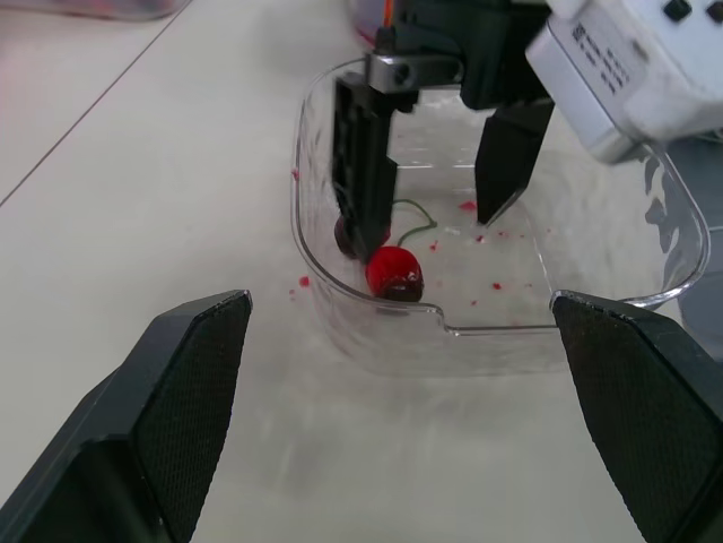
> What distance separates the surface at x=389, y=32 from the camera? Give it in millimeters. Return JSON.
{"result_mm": 140}
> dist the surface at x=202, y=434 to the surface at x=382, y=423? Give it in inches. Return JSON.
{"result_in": 5.4}
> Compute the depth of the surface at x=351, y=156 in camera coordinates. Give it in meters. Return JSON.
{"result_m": 0.168}
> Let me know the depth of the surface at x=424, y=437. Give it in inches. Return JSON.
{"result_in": 7.7}
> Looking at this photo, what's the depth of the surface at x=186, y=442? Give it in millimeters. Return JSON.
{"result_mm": 66}
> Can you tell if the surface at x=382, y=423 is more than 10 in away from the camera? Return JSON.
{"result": false}
